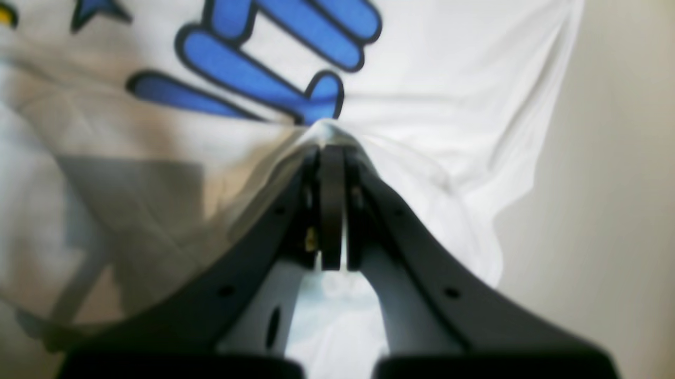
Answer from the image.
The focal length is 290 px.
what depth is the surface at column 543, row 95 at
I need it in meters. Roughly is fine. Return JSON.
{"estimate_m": 0.19}
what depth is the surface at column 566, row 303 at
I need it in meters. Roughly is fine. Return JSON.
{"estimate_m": 0.23}
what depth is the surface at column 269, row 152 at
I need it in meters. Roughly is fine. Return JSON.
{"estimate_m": 0.13}
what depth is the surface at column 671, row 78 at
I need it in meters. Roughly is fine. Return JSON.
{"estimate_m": 0.26}
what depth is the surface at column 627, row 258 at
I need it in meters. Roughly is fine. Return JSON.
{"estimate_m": 0.26}
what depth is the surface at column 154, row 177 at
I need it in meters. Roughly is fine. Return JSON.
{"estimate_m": 0.12}
